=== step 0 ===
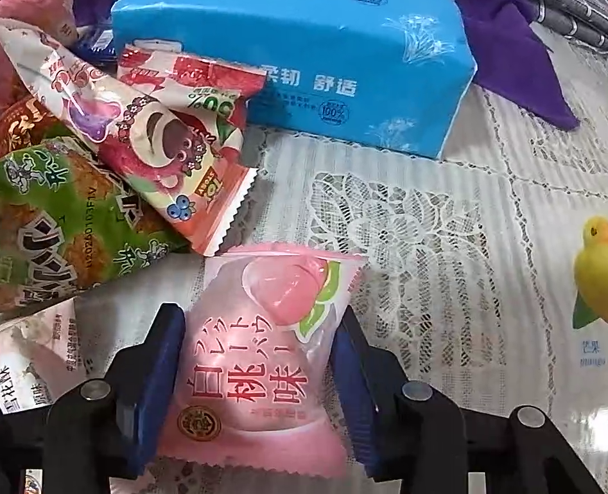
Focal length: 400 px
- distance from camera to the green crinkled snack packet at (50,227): 9 centimeters
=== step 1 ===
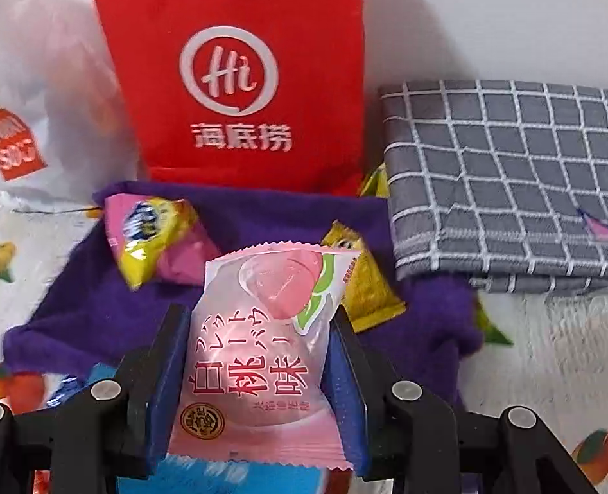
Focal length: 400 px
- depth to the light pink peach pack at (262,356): 10 centimeters
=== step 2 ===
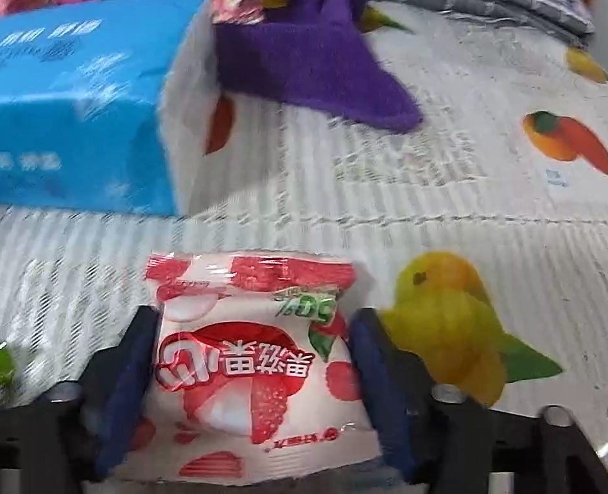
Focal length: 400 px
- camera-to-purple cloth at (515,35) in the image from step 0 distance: 19 centimeters
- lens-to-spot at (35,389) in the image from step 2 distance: 10 centimeters
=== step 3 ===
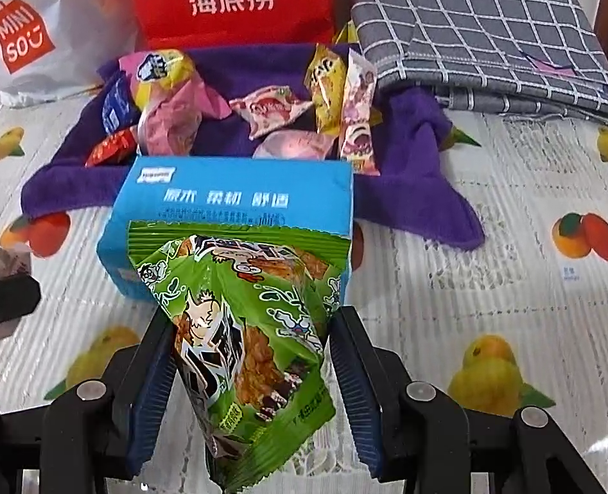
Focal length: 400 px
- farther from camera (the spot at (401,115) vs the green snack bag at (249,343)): The spot at (401,115)
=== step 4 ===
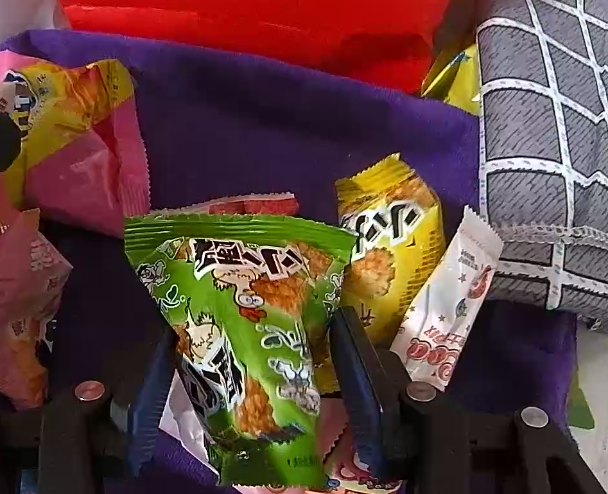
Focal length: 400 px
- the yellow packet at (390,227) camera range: 13 centimeters
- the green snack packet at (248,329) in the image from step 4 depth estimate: 9 centimeters
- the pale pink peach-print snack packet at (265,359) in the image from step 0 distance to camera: 10 centimeters
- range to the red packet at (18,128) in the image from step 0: 13 centimeters
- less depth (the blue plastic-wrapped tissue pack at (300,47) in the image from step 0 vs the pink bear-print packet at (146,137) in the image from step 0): The pink bear-print packet
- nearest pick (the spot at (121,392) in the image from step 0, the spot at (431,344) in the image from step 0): The spot at (121,392) in the image from step 0
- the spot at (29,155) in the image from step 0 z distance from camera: 8 centimeters
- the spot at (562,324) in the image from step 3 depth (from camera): 24 centimeters
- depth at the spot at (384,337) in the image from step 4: 13 centimeters
